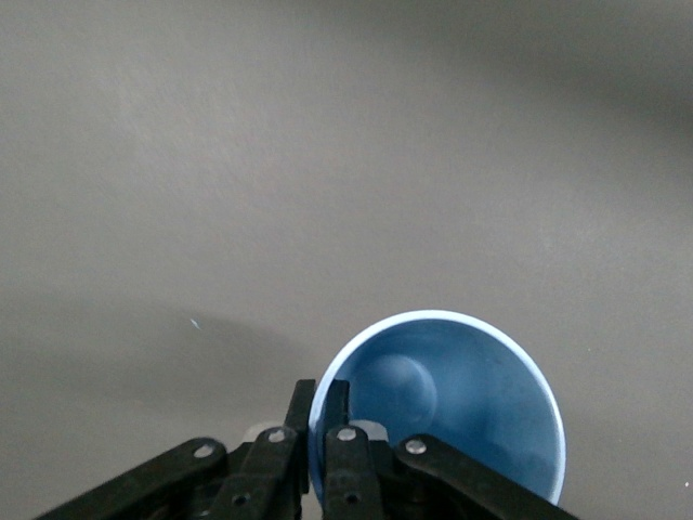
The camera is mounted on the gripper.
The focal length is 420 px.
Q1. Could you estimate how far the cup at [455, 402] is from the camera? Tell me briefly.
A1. Its depth is about 203 millimetres.

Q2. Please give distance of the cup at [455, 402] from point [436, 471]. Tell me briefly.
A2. Just about 107 millimetres.

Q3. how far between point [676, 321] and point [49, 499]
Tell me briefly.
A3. Looks like 544 millimetres.

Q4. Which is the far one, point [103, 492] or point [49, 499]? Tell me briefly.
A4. It would be point [49, 499].

